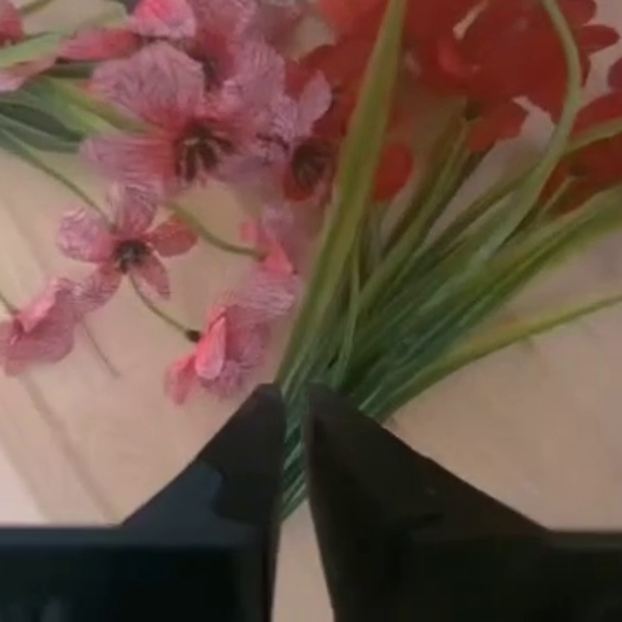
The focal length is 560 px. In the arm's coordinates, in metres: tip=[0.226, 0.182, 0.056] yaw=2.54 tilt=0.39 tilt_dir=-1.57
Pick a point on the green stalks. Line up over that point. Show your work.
Green stalks: pixel (336, 370)
Spot straight below the gripper: (326, 363)
Error right in the picture ≈ 0.004 m
Error up in the picture ≈ 0.000 m
Picture right, in the arm's axes = (cos(yaw), sin(yaw)) = (cos(2.54), sin(2.54)) = (-0.824, 0.566)
Picture up, in the arm's axes = (-sin(yaw), cos(yaw)) = (-0.566, -0.824)
Move = error right × picture right + error up × picture up = 0.004 × (-0.824, 0.566) + 0.000 × (-0.566, -0.824) = (-0.003, 0.002) m
Goal = tip + move = (0.226, 0.182) + (-0.003, 0.002) = (0.223, 0.184) m
Length of the move = √((-0.003)² + 0.002²) = 0.004 m
Lined up before moving (within 0.02 m)? 0.004 < 0.02, so yes
